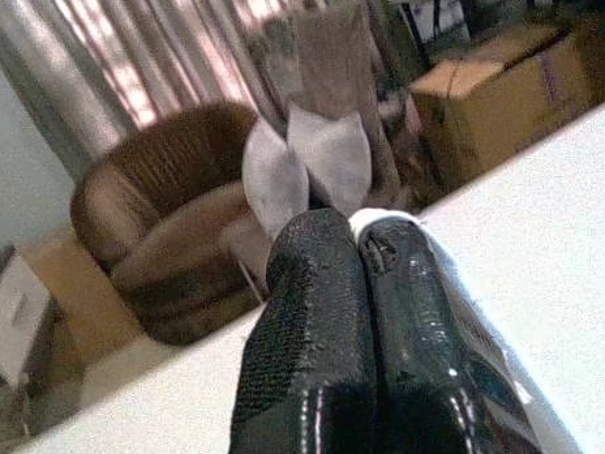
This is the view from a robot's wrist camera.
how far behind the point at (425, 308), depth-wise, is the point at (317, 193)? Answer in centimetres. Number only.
119.2

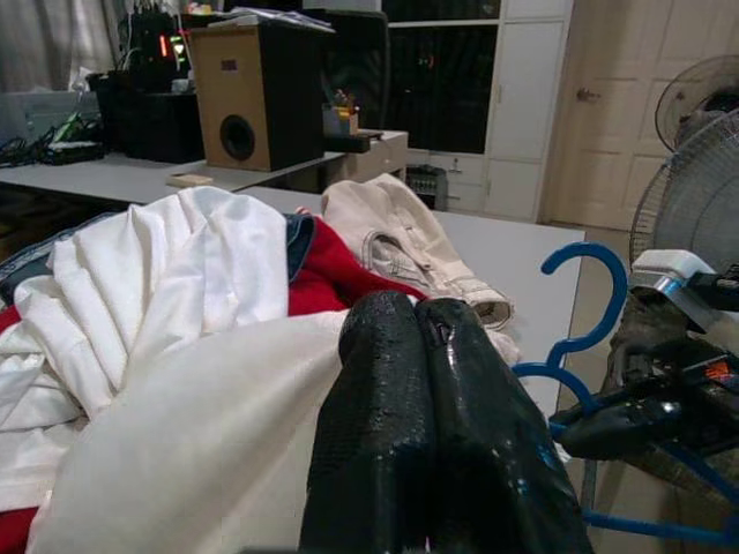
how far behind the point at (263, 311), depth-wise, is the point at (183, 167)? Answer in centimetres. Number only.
88.1

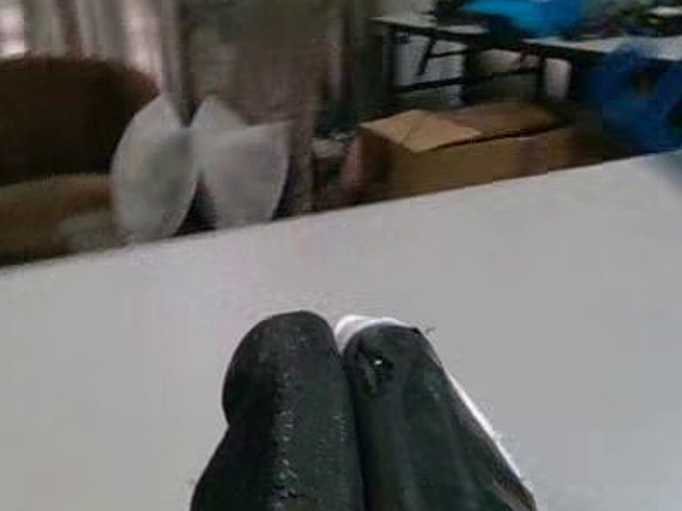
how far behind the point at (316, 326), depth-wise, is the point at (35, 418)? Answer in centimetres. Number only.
25.8

